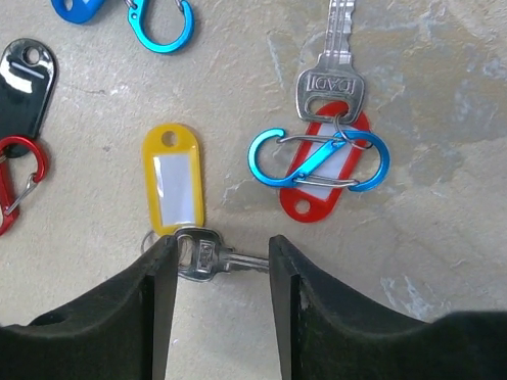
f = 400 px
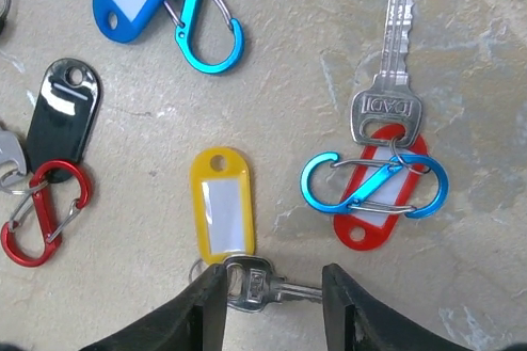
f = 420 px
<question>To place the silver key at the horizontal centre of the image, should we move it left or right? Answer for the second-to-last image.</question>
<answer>Left</answer>
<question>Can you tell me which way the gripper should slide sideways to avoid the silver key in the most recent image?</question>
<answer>Left</answer>
